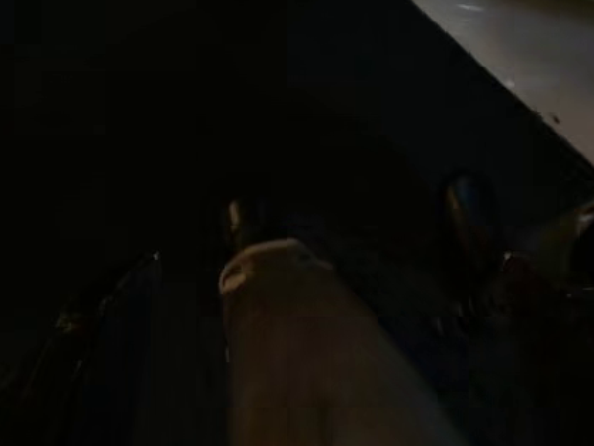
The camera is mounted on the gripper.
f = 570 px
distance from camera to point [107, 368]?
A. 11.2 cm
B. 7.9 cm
B.
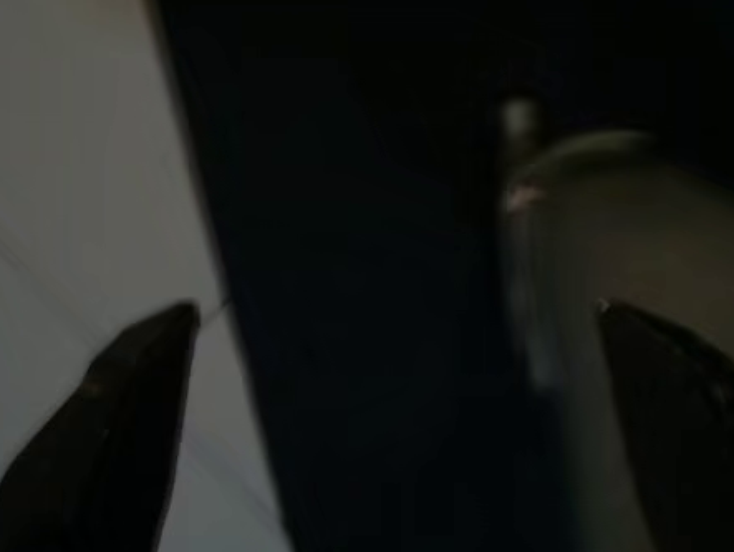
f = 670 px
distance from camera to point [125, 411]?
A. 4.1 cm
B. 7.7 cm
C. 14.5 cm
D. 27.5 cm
B.
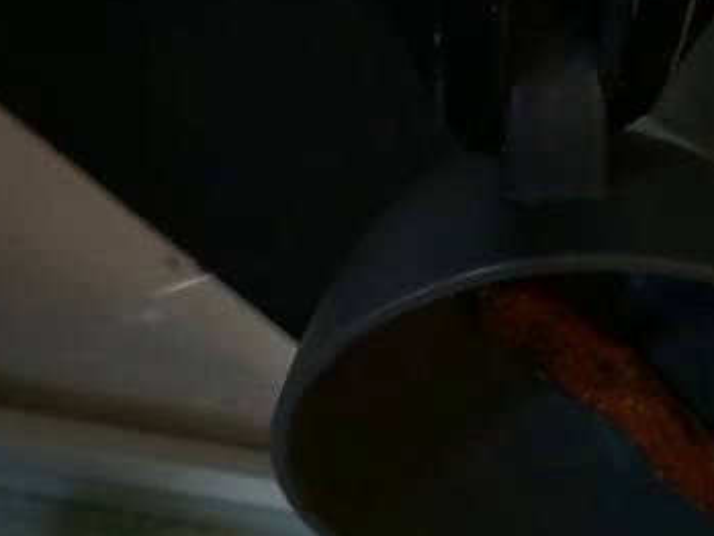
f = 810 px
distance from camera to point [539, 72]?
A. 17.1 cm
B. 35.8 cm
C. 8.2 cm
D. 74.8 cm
C.
